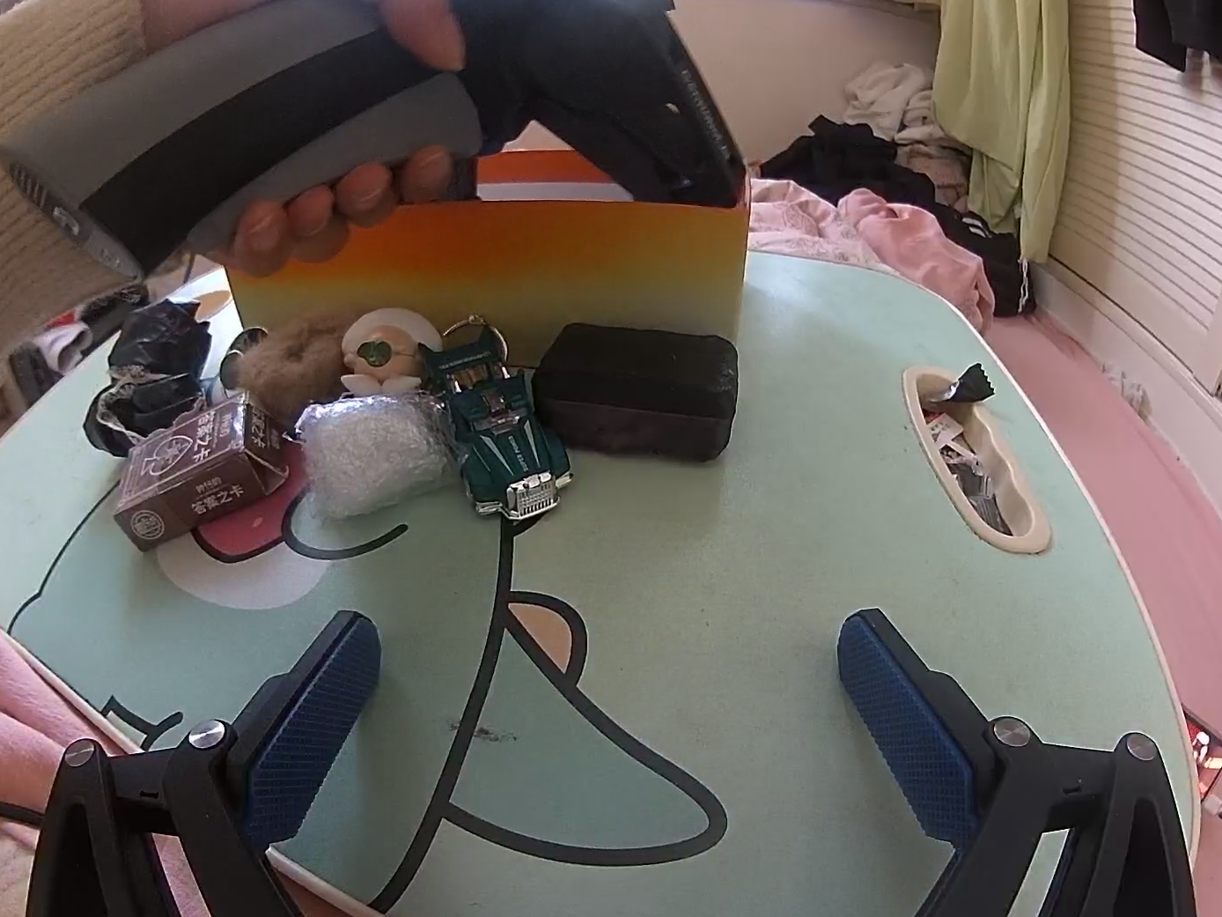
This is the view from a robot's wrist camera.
What's the as-the-crow-flies distance from the black case at (x=611, y=388) to the toy car at (x=513, y=463) (cm)? Tell me briefly.

They're about 3.7 centimeters apart.

real length of the black case (cm)? Tell me briefly.

Looks like 6.1 centimeters.

What is the depth value of the brown card box (cm)? Tell me briefly.

About 13.2 centimeters from the camera.

